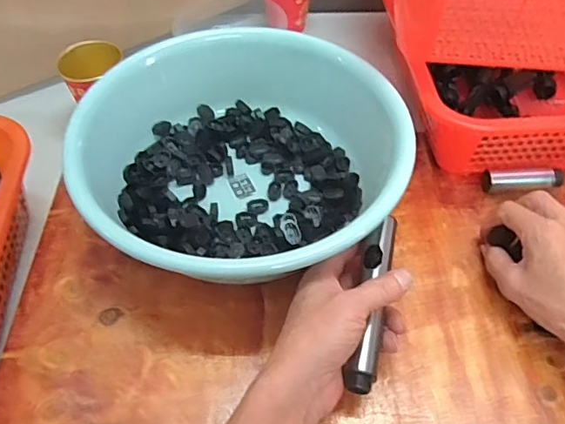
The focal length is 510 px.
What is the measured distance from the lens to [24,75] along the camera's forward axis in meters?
0.597

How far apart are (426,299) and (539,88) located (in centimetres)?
32.7

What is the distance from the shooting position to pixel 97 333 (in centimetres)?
43.5

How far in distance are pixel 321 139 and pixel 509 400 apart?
30.4cm

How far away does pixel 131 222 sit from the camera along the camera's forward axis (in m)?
0.459

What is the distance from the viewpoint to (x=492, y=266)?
45.6cm

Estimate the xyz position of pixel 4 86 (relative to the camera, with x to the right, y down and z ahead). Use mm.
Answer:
(-336, -152, 603)

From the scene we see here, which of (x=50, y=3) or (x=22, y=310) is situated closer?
(x=22, y=310)

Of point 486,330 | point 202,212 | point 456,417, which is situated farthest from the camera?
point 202,212

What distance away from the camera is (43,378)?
16.19 inches

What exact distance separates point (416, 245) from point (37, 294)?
1.166ft

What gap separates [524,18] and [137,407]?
462 mm

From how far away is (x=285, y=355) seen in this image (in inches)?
13.58

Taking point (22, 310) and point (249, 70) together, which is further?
point (249, 70)

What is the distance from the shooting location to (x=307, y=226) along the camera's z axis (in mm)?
472

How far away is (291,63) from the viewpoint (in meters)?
0.556

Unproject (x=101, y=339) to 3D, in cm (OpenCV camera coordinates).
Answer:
(-15.6, 10.9, 43.1)

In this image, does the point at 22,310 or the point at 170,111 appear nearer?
the point at 22,310

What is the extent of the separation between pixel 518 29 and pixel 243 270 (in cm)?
32.5

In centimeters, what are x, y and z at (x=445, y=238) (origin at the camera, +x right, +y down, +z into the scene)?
(15.6, 2.6, 50.0)

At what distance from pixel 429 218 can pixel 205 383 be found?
26.9 centimetres

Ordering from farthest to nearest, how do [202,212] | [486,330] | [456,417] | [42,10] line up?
[42,10] > [202,212] > [486,330] > [456,417]

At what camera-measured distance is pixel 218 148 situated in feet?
1.793
